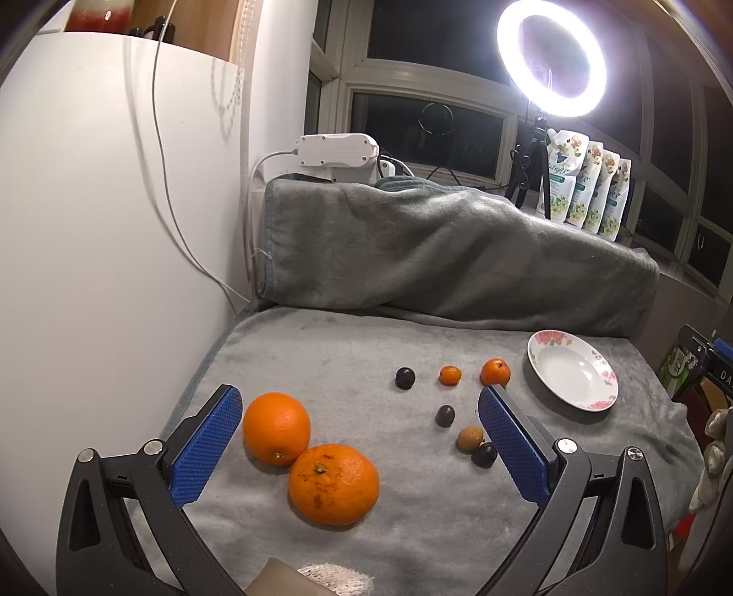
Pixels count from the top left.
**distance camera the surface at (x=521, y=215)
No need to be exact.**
About 376 mm

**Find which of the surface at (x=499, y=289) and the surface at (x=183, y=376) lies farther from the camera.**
The surface at (x=499, y=289)

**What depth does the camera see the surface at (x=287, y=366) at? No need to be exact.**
About 346 mm

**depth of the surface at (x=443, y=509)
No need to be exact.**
About 197 mm

